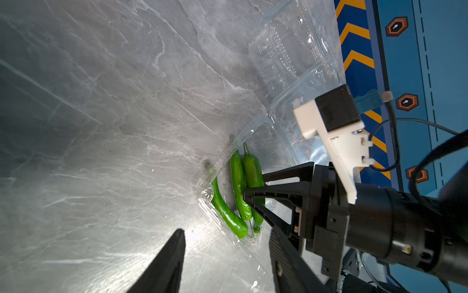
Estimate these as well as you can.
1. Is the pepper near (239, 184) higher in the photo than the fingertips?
Yes.
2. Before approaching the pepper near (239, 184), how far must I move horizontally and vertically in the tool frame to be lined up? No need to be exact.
Go 1 cm right and 6 cm down.
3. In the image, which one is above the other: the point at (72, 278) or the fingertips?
The fingertips appear above the point at (72, 278) in the image.
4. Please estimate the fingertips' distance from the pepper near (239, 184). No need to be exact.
My estimate: 13 cm.
